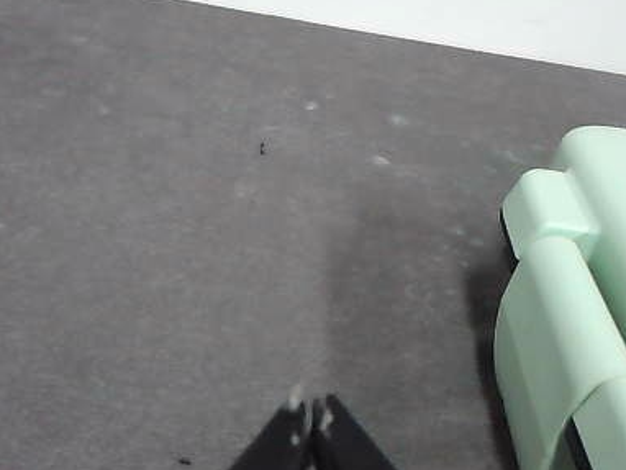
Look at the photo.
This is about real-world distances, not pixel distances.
### Distance, the point at (408, 13) to the point at (490, 444)? A rough figure will do. Reply in plain English.
The real-world distance between the point at (408, 13) and the point at (490, 444) is approximately 496 millimetres.

### Which sits further from the lens, the point at (408, 13) or the point at (33, 416)? Reply in plain English.
Seen from the camera, of the point at (33, 416) and the point at (408, 13) the further one is the point at (408, 13).

### Would the point at (541, 38) be farther from the viewpoint than the point at (467, 95)? Reply YES or NO.
YES

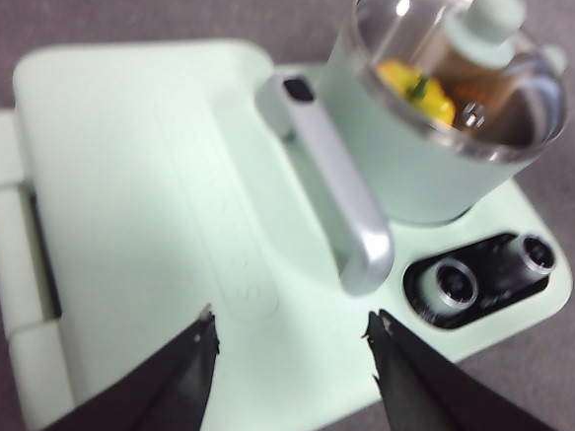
### Distance, the point at (371, 123) to the point at (243, 4)? A rough figure will do. Reply in plain English.
The real-world distance between the point at (371, 123) and the point at (243, 4) is approximately 291 millimetres.

### Would the point at (243, 4) be farther from the viewpoint than the point at (40, 142)? Reply YES or NO.
YES

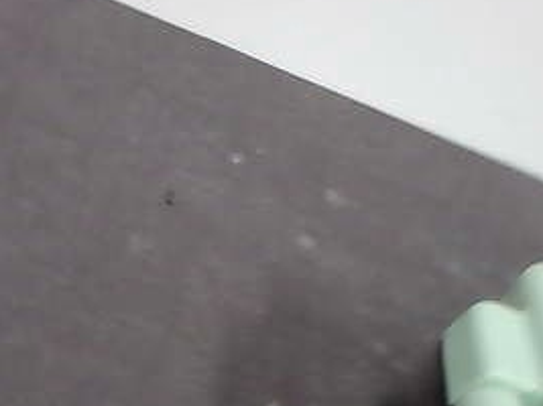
### Distance, the point at (434, 151) to the point at (230, 344)? A rough figure will do. Reply in plain English.
The real-world distance between the point at (434, 151) and the point at (230, 344) is approximately 358 millimetres.

### Would the point at (230, 344) be farther from the viewpoint than the point at (434, 151)? Reply YES or NO.
NO

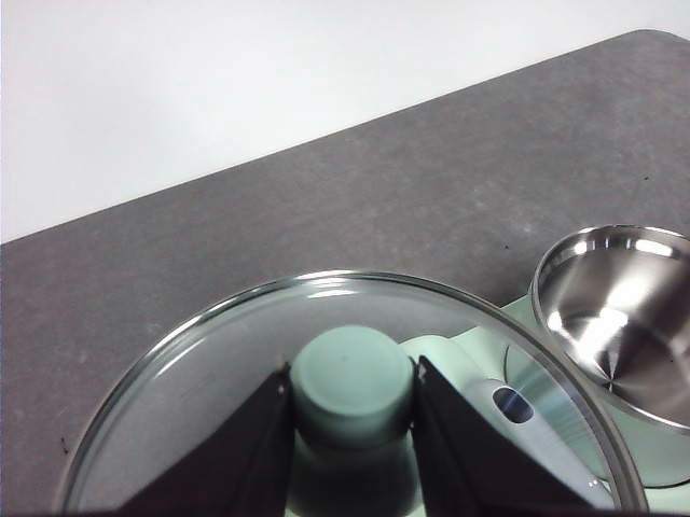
### Distance, the point at (441, 24) to the point at (295, 172)? A rough figure will do. Reply in plain English.
The real-world distance between the point at (441, 24) and the point at (295, 172) is approximately 282 millimetres.

### Would the point at (21, 455) be farther from the viewpoint than the point at (337, 217)? Reply YES or NO.
NO

